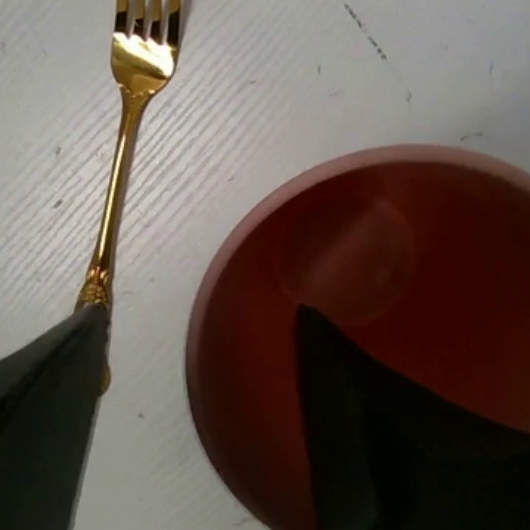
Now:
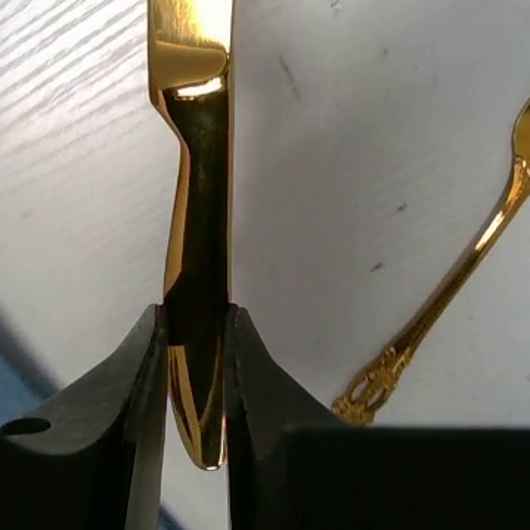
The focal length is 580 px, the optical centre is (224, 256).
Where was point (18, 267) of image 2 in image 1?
out of view
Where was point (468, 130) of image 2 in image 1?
[79, 78]
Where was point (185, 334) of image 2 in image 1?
moved
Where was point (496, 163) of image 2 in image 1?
[109, 92]
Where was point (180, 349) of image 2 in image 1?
moved
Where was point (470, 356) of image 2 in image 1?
[159, 258]
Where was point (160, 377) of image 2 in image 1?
on the gripper
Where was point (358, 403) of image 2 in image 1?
hidden
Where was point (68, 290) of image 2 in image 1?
out of view
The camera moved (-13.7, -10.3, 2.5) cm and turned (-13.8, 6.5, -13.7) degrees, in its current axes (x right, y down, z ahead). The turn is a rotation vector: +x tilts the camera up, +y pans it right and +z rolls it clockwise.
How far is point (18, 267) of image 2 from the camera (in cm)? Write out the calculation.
In image 1: out of view, so can't triangulate
Depth by eye ~ 20.1 cm
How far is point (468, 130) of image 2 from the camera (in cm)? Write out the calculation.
In image 1: (79, 78)
Lens distortion: small
With the camera's turn undone = (79, 78) rotated by (13.8, -6.5, 13.7) degrees = (57, -144)
Disparity in x = 57 - 468 = -411 px
Pixels from centre = 57 - 224 = -167 px
Depth = (focal length * move right - pixels from centre * move ahead) / disparity = (580 * (-13.7) - (-167) * 2.5) / (-411) = (-7946 - (-417.5)) / (-411) = -7528.5 / (-411) = 18.3 cm
